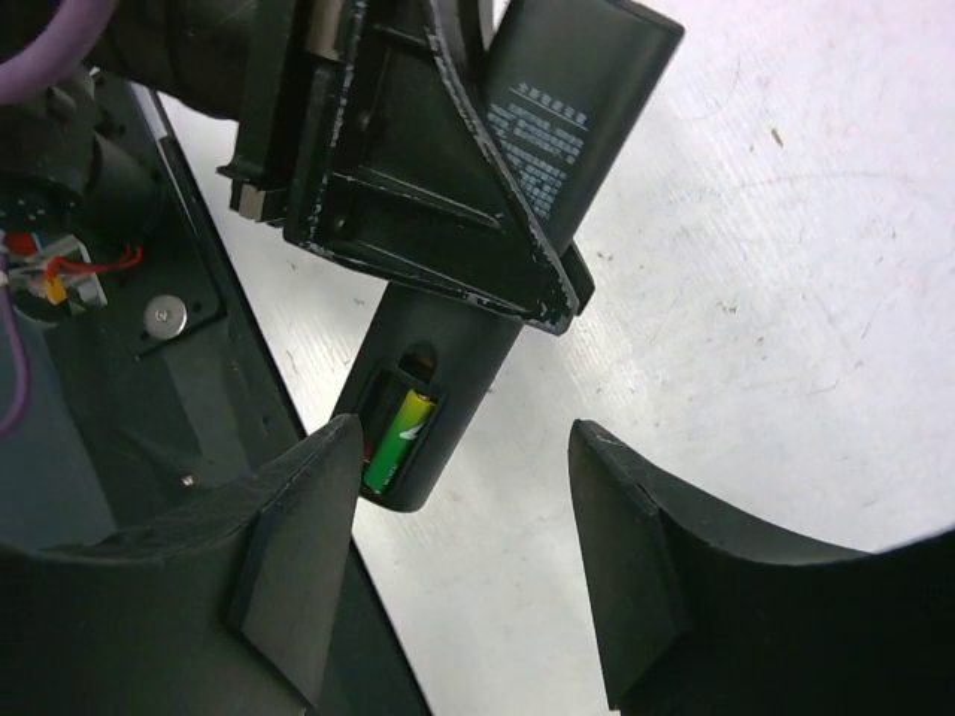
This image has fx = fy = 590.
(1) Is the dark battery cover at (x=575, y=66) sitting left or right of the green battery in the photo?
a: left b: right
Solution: b
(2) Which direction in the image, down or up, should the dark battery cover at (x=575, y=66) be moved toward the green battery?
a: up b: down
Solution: b
